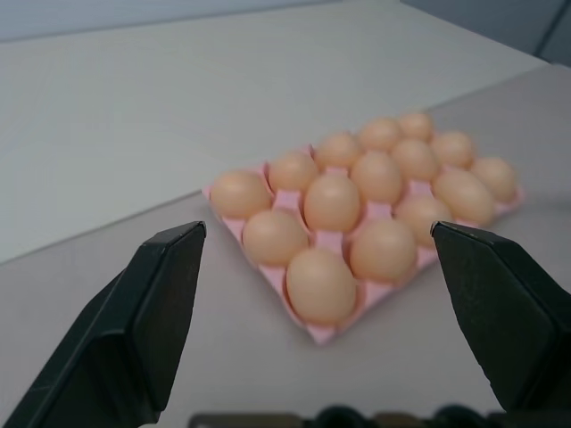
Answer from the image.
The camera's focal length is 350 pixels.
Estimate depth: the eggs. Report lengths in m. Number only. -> 0.232
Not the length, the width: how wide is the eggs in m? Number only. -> 0.039
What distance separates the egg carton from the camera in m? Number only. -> 0.190
